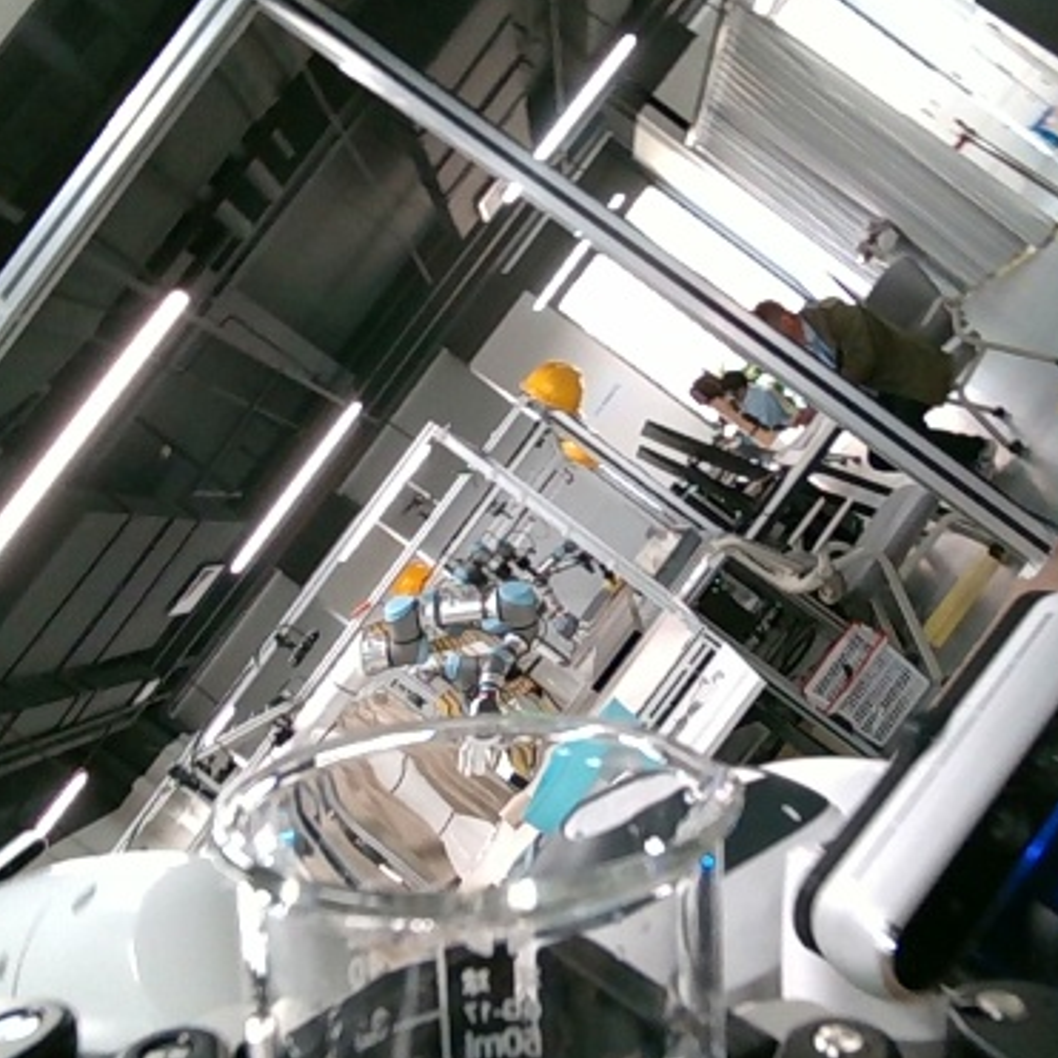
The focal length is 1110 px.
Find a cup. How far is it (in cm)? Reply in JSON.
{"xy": [480, 896], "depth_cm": 9.3}
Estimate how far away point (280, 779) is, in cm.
12.2
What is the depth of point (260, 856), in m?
0.11
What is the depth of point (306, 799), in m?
0.12
